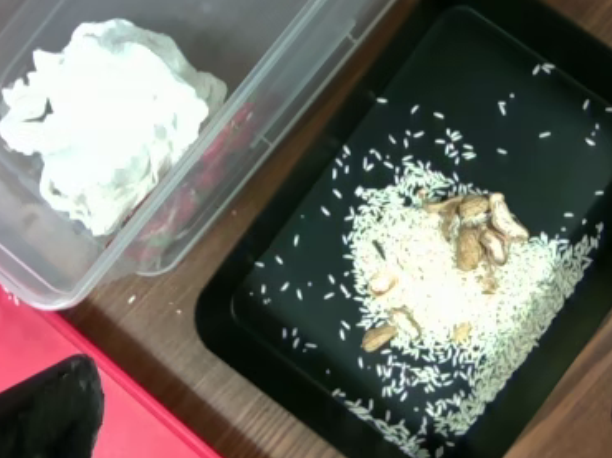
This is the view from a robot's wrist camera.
For the black tray, the width is two hundred seventy-two millimetres.
Relative to the camera, the black tray sits at a depth of three hundred thirty-seven millimetres.
